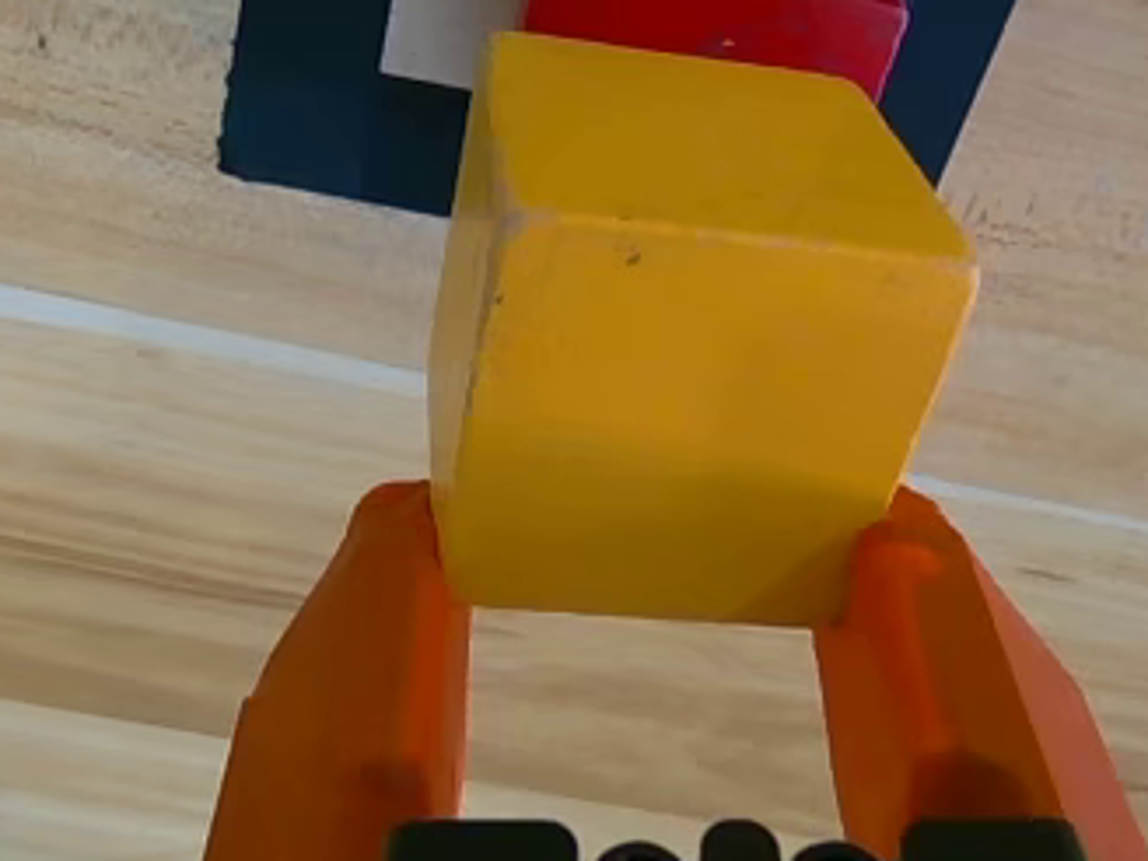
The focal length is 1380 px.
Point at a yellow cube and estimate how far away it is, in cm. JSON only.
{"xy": [705, 295], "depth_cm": 10.5}
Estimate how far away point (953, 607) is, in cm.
11.2
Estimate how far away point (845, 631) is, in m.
0.122
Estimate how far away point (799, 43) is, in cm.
14.7
